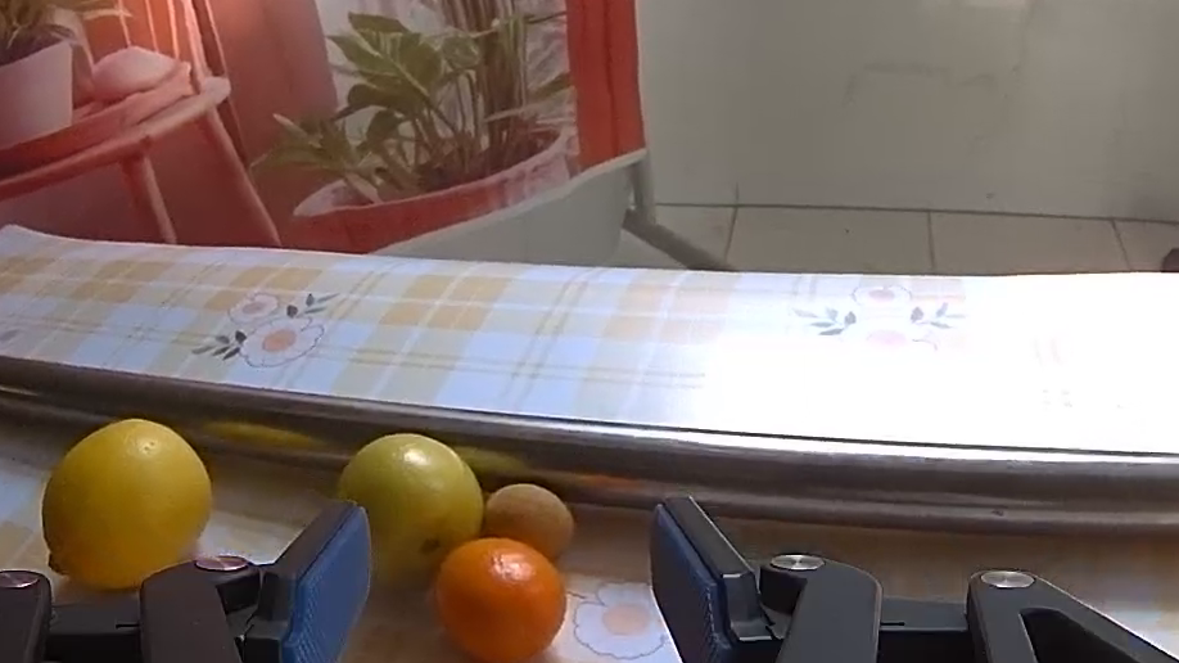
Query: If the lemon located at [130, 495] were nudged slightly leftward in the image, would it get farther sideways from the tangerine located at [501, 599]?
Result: Yes
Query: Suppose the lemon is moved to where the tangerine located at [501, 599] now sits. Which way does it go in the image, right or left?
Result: Right
